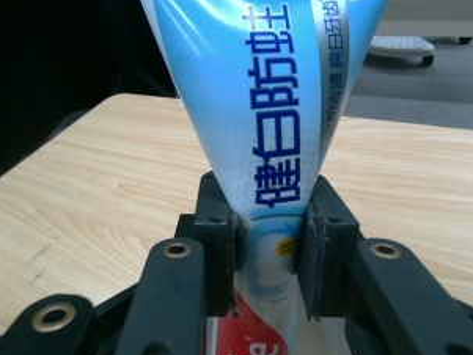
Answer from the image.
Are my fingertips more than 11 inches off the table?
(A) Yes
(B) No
(B)
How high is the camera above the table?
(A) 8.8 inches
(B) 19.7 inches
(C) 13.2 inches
(A)
